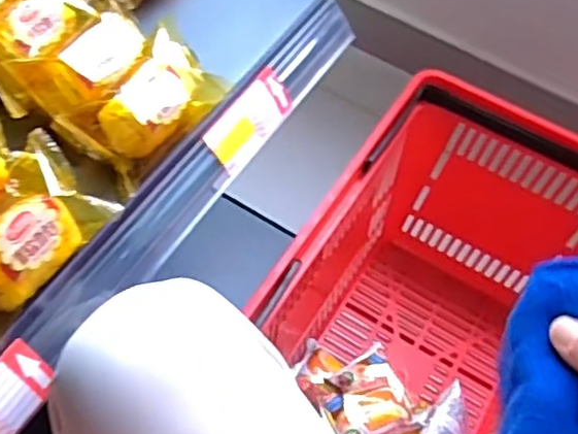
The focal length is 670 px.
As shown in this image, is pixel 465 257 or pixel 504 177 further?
pixel 465 257

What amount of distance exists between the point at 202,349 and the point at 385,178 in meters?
0.513

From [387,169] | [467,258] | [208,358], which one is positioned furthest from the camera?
[467,258]

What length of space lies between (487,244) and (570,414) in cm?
55.5

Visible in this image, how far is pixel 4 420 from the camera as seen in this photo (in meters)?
0.363

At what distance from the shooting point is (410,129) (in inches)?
32.77

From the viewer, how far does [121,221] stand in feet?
1.411

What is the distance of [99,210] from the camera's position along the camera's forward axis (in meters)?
0.422

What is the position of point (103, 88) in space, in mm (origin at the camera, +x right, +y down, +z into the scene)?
(-125, -86, 446)

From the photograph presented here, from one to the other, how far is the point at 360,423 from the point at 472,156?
344 mm

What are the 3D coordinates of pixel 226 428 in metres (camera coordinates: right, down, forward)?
(-0.031, 0.104, 0.320)

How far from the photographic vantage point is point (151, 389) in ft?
1.030

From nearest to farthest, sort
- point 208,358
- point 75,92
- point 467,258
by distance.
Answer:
1. point 208,358
2. point 75,92
3. point 467,258

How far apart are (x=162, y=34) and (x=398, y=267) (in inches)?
21.69

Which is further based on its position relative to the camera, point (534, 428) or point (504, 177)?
point (504, 177)

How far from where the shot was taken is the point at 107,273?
432 mm

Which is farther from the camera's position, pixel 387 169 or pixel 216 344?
pixel 387 169

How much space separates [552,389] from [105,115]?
1.031 feet

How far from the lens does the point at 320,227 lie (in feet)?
2.185

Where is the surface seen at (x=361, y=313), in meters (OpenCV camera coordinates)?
(0.094, 0.129, 0.890)

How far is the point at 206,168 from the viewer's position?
48.6 cm

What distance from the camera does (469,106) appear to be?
0.803 meters

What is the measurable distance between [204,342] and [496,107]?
560 mm
